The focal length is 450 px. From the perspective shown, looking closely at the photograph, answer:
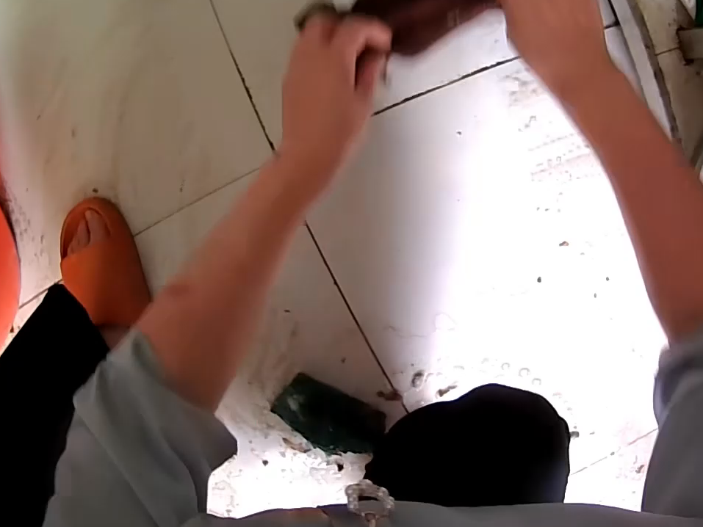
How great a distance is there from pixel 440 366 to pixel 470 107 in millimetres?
300

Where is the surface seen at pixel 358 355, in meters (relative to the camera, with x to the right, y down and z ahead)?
(0.006, 0.107, 0.524)

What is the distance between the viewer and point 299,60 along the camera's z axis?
0.298 metres

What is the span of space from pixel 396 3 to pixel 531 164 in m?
0.235

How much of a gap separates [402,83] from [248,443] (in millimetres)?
490

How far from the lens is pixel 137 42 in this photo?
1.372 feet

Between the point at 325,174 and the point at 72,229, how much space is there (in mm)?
354

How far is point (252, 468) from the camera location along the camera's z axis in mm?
589

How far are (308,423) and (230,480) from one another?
185 mm

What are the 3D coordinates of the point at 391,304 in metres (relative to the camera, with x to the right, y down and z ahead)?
(0.045, 0.046, 0.506)

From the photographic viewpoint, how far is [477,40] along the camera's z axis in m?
0.413

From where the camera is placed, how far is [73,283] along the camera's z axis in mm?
427

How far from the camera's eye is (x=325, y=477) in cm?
58.3

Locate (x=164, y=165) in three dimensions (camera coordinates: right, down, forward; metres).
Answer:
(-0.210, -0.102, 0.461)

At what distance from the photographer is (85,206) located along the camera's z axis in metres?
0.457

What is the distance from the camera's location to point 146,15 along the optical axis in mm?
408

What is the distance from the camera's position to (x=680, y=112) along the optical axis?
1.125 ft
